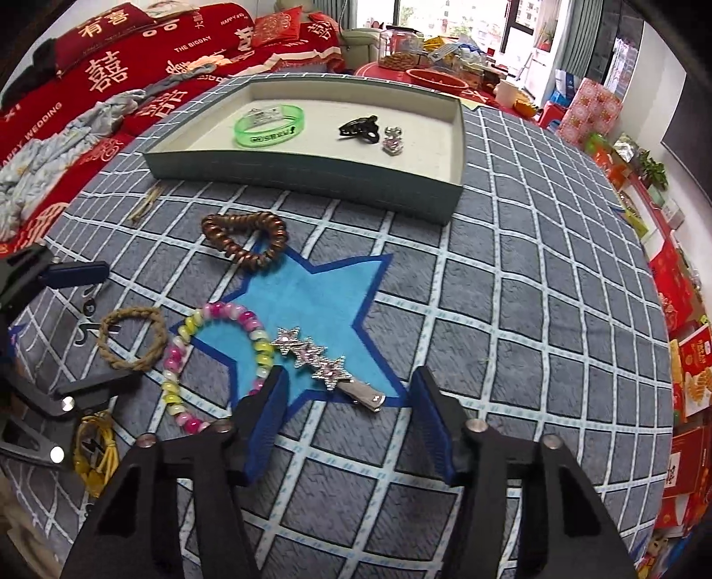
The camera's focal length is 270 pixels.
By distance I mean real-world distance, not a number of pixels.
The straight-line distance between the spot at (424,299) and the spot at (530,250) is 4.1 inches.
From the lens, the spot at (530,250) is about 6.6 inches away.
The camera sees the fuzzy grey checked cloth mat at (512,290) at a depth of 6.0 inches.
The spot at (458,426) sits 3.1 inches from the camera.
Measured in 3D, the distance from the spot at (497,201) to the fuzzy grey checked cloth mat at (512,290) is 3.6 inches.
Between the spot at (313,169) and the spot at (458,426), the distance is 6.6 inches.
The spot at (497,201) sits 7.7 inches from the camera.
